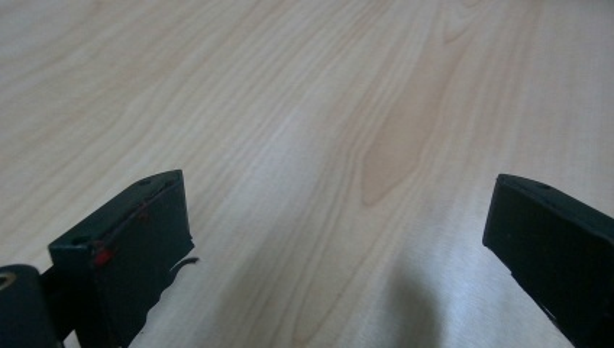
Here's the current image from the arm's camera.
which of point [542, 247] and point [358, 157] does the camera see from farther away point [358, 157]
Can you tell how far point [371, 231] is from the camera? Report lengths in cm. 12.5 cm
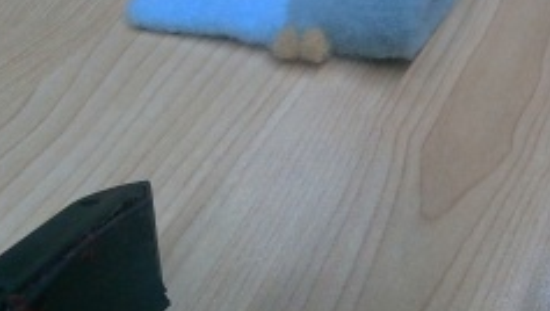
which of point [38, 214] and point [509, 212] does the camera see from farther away point [38, 214]
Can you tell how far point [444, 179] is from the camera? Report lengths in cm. 12.9 cm
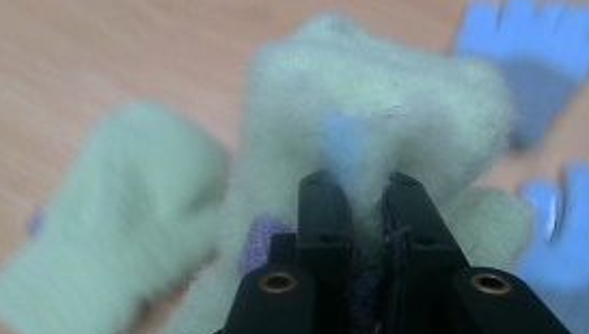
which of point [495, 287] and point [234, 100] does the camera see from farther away point [234, 100]
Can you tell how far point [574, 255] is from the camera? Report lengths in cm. 19.6 cm
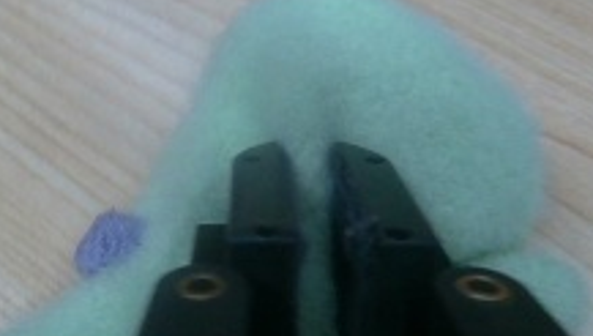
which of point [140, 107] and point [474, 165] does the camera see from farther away point [140, 107]
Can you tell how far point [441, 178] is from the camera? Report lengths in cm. 9.3 cm
